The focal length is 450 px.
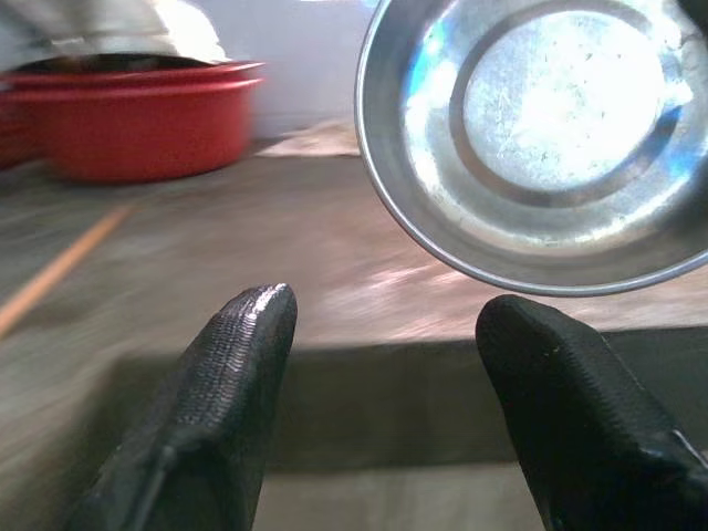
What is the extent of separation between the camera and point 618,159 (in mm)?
153

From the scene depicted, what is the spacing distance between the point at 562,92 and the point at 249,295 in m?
0.132

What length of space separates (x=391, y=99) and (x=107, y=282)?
190 millimetres

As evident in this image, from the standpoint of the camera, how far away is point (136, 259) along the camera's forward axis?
0.928ft

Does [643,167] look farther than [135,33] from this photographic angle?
No

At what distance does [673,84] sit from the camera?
0.470 ft

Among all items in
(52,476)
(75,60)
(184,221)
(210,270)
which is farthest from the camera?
(75,60)

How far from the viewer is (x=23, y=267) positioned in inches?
10.89

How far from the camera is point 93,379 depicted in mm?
170

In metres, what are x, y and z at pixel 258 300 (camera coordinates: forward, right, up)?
(0.087, -0.019, -0.007)

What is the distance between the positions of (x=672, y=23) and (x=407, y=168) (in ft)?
0.306

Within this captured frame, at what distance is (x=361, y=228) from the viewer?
326 millimetres

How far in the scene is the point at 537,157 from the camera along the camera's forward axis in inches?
6.28

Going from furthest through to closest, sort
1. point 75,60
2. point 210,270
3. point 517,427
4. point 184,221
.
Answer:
point 75,60, point 184,221, point 210,270, point 517,427

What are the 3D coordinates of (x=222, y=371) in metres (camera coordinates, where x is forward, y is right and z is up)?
(0.064, -0.019, -0.015)

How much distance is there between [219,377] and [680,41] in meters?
0.168

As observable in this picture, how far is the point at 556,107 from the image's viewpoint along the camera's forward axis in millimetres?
157

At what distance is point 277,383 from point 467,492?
18.1cm

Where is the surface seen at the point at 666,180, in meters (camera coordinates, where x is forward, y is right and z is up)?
(0.145, 0.100, 0.028)

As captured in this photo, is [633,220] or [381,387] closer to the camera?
[633,220]

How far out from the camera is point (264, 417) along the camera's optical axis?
7.4cm

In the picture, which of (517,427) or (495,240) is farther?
(495,240)

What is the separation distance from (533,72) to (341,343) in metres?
0.126
